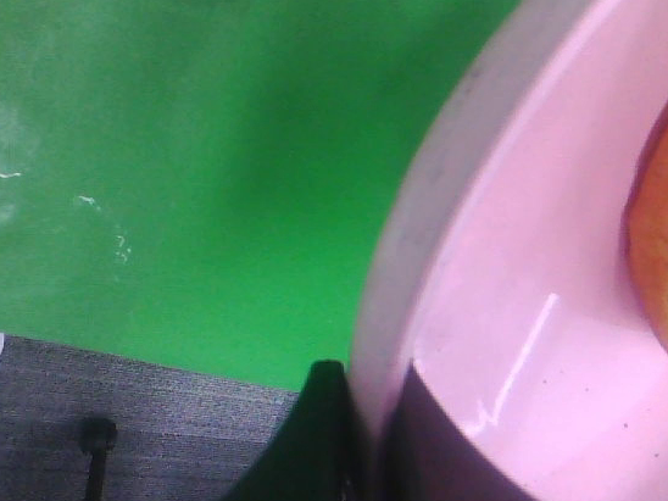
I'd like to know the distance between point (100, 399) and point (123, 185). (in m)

0.92 meters

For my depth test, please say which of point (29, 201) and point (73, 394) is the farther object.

point (73, 394)

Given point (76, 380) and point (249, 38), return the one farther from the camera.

point (76, 380)

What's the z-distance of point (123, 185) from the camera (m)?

0.19 meters

